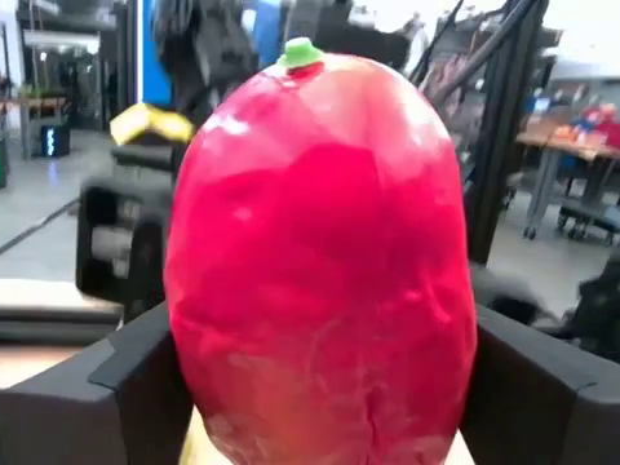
What's the 3D distance the surface at 537,165 to the surface at 239,118? Around 211.7 inches.
From where this photo was taken, how far away is the surface at 340,332? The surface at 340,332 sits about 2.7 inches away.
Which object has the greater depth, the surface at 239,118 or the surface at 537,165? The surface at 537,165 lies farther out.
Along the viewing direction, how far away is the surface at 306,433? Roughly 3.0 inches from the viewpoint.
nearer the camera? the surface at 7,190 or the surface at 280,115 The surface at 280,115 is in front.
What distance separates the surface at 271,186 from the camera? Somewhere near 2.6 inches.
